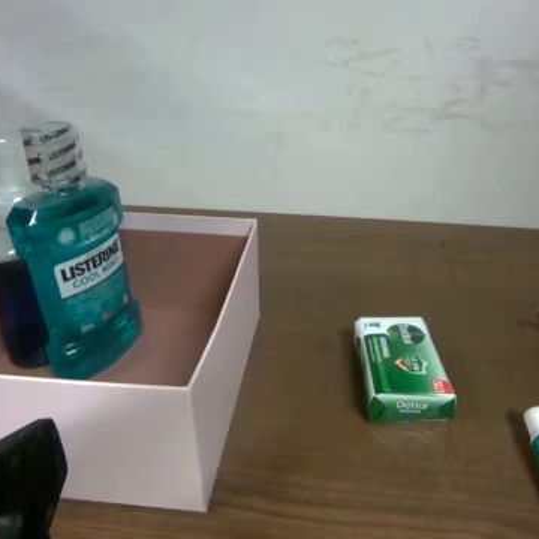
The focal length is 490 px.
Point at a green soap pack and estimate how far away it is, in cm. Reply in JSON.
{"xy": [412, 396], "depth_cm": 31.1}
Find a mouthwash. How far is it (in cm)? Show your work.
Pixel: (66, 217)
Edge pixels: (21, 258), (120, 241)
Apparent span = √((120 − 21)² + (258 − 241)²) = 100 px
Physical span ≈ 6.2 cm
Depth = focal length × physical span ÷ apparent span = 490 × 6.2 ÷ 100 = 30.4 cm
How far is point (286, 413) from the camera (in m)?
0.329
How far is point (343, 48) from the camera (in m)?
0.533
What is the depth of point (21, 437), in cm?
8.4
